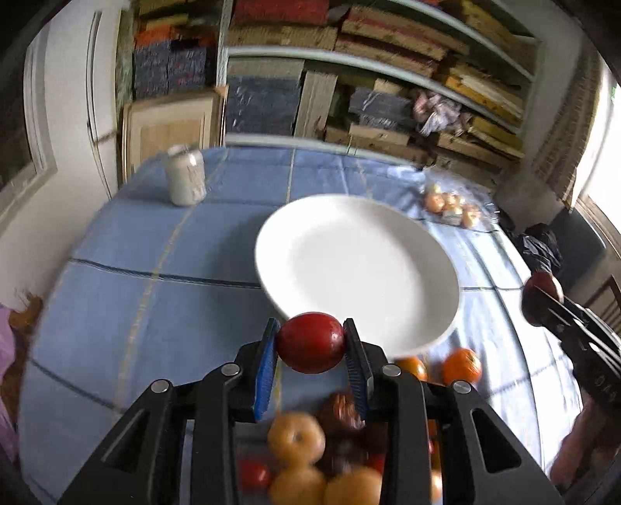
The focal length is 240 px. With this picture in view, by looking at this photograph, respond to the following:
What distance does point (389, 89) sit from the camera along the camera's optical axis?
3.280 feet

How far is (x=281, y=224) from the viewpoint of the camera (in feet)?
0.975

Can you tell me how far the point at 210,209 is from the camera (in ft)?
1.120

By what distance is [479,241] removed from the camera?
402mm

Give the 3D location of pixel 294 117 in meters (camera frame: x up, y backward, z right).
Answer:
(0.781, -1.102, -0.091)

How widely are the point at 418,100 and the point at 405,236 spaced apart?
1155 mm

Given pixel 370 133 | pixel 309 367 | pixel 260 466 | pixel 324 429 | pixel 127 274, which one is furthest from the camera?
pixel 370 133

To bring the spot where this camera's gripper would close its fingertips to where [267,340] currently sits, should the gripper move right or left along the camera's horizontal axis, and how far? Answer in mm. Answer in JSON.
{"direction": "left", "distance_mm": 18}

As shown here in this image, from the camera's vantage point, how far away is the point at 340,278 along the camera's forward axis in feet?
0.921

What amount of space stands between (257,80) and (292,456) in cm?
136.2

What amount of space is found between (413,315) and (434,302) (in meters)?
0.035

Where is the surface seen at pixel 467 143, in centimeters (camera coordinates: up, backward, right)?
(67.9, -100.9, 87.5)

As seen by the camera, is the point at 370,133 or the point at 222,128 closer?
the point at 222,128

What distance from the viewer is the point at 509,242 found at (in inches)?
16.68

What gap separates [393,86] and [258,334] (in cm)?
140.9

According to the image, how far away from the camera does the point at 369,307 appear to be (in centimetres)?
25.8

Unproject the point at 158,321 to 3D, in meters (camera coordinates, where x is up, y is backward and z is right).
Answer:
(-0.059, -0.208, -0.160)

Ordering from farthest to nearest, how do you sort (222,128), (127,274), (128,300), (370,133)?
1. (370,133)
2. (222,128)
3. (127,274)
4. (128,300)

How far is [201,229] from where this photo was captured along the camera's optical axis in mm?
309

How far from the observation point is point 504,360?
0.736ft

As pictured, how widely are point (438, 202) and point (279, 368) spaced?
0.430m

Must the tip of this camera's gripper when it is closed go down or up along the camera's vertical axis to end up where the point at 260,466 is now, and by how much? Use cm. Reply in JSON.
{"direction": "down", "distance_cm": 11.3}

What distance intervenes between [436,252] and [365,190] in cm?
20.6

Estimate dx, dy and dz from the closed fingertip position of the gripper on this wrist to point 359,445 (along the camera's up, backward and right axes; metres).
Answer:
(-0.106, -0.013, 0.037)

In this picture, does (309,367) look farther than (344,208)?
No

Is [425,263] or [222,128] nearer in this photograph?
[425,263]

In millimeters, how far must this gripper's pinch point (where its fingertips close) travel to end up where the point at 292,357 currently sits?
29
